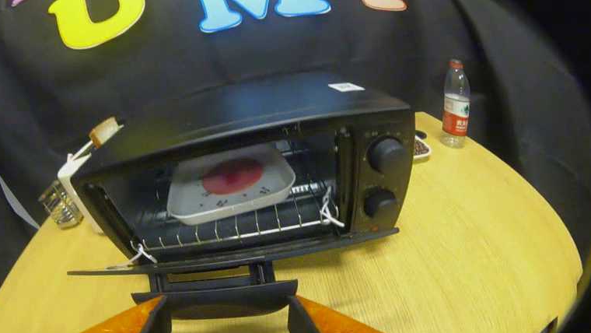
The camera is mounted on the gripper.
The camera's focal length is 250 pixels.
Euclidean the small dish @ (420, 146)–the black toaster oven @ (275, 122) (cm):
40.6
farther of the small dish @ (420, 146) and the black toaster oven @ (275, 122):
small dish
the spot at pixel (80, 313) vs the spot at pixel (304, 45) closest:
spot at pixel (80, 313)
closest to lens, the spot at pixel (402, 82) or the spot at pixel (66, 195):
spot at pixel (66, 195)
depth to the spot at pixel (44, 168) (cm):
54.8
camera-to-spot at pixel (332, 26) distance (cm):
62.7
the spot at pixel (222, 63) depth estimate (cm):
61.7
